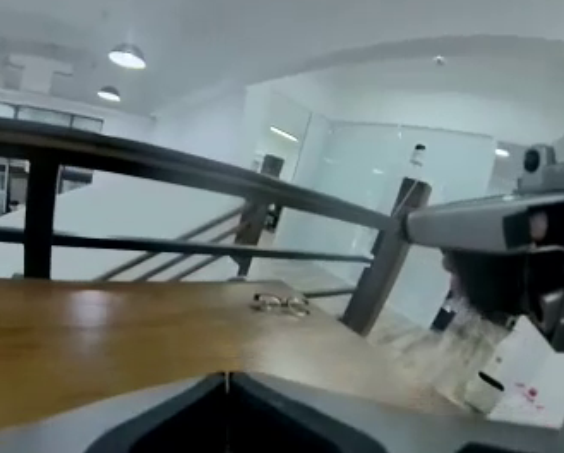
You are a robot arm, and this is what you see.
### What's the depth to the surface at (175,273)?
Approximately 85.9 in.

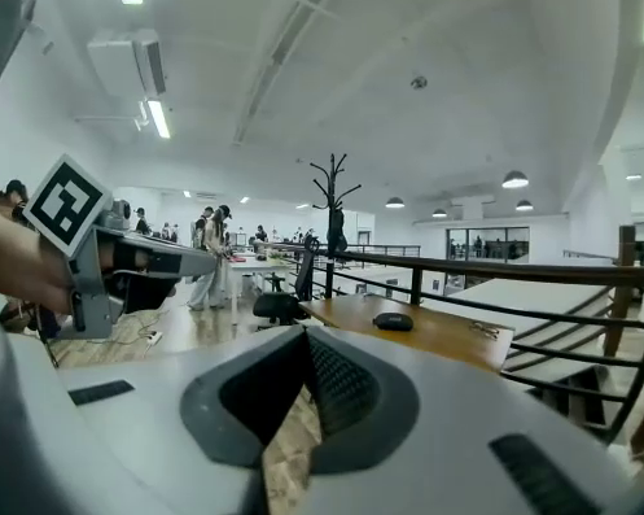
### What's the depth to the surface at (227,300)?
Approximately 130.1 in.

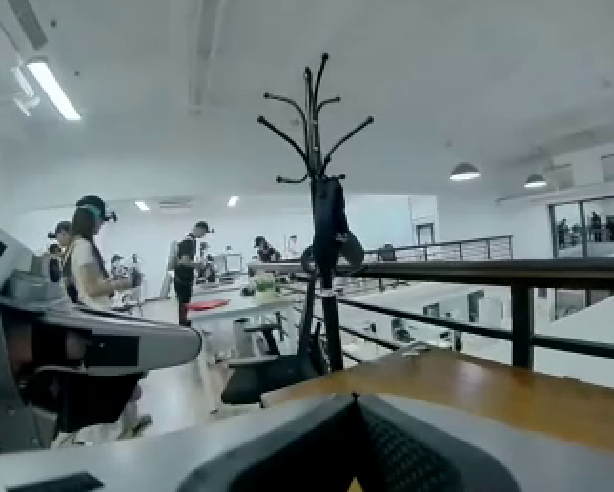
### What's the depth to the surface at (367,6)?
Approximately 95.6 in.

